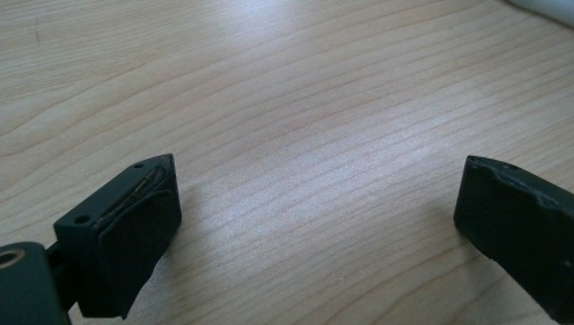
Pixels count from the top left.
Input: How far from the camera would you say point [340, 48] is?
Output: That's 0.129 meters.
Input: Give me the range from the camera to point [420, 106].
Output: Maybe 0.117 meters.
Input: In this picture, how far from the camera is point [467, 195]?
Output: 0.077 meters, roughly.
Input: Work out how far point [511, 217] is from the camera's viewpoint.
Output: The depth is 0.064 meters.
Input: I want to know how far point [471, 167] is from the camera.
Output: It's 0.076 meters away.
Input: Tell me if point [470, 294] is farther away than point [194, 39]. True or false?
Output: false
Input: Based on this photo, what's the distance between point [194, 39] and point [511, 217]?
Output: Roughly 0.132 meters.
